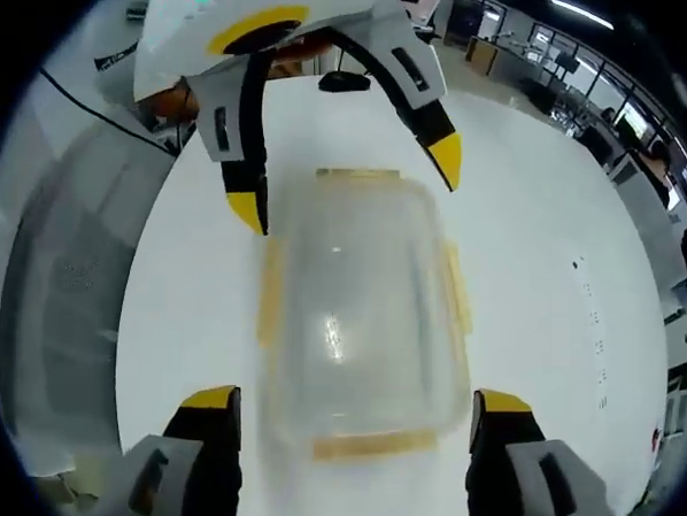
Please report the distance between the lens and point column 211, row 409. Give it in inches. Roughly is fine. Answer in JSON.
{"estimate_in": 3}
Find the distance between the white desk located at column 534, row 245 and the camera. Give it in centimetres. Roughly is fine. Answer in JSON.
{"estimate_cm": 24}
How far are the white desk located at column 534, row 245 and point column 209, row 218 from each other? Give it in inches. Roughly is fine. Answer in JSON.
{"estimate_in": 15}
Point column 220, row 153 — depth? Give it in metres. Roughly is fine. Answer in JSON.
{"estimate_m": 0.12}
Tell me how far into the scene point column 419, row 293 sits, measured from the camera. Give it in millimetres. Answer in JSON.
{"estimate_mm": 205}
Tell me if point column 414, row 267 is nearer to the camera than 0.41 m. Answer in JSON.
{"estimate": true}
